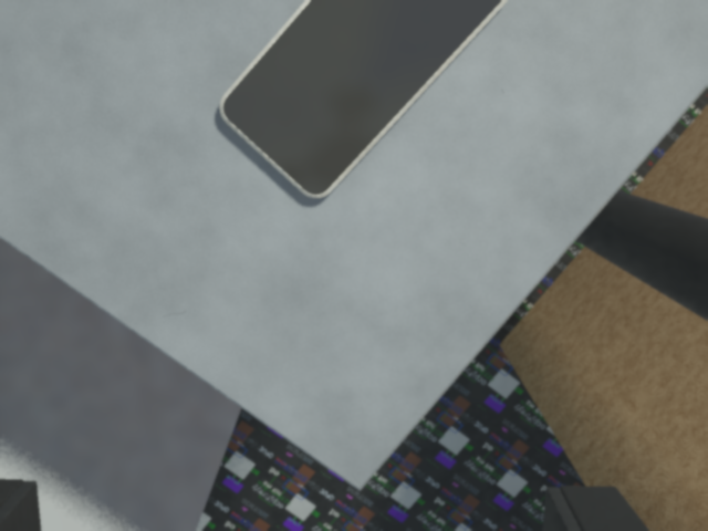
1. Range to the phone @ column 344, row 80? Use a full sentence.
The camera sees the phone @ column 344, row 80 at a depth of 0.354 meters.
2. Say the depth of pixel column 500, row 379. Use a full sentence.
From the viewpoint of this photo, pixel column 500, row 379 is 1.379 meters away.
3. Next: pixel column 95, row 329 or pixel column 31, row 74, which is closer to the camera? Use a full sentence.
Looking at pixel column 95, row 329 and pixel column 31, row 74, the camera sits closer to pixel column 31, row 74.
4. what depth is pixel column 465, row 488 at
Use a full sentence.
In camera coordinates, pixel column 465, row 488 has a depth of 1.430 meters.
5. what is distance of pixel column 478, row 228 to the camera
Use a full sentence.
From where the picture was taken, pixel column 478, row 228 is about 0.379 meters away.
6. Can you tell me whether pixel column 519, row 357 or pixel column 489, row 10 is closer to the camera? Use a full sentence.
Between pixel column 519, row 357 and pixel column 489, row 10, the lens is nearest to pixel column 489, row 10.
